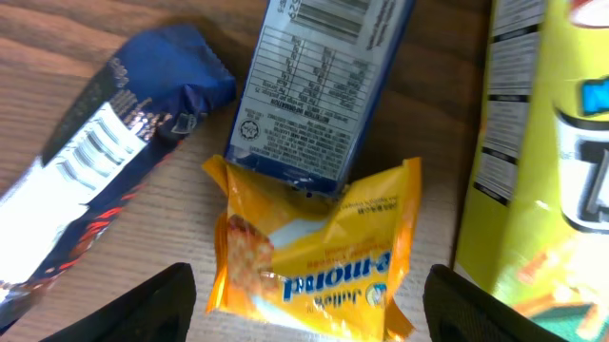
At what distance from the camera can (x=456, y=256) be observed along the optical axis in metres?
0.12

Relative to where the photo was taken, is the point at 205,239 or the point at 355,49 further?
the point at 205,239

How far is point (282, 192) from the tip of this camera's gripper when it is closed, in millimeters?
28

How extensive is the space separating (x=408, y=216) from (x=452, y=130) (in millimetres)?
38

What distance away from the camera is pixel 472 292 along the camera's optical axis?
7.4 cm

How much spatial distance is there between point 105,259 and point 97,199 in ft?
0.17

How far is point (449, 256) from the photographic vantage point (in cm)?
12.3

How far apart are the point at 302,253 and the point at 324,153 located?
0.03m

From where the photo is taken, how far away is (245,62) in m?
0.11

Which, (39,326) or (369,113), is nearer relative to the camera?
(369,113)

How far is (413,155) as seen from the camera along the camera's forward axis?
0.11 metres

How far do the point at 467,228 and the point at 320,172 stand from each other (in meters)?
0.06

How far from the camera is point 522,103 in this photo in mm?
83

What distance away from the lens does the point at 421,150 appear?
11.3cm

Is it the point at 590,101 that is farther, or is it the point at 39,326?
the point at 39,326

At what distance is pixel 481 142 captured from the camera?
4.00 inches

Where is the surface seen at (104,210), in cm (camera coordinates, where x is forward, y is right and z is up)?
(10.1, -6.7, -1.3)

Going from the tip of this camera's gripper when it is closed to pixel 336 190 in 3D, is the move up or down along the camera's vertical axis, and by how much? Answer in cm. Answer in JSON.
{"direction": "up", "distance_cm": 2.8}

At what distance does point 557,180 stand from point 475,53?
49mm

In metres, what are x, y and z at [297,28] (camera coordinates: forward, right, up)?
(0.086, -0.003, 0.040)

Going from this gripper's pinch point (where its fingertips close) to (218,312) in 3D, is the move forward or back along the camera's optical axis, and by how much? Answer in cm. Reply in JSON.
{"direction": "forward", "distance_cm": 4.0}

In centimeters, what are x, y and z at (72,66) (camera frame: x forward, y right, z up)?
(11.4, -8.7, 3.9)

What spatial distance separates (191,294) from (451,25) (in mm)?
122

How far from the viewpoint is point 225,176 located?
0.10 metres

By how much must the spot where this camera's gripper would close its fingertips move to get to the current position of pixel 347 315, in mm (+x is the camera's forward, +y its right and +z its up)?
(2, 14, -12)
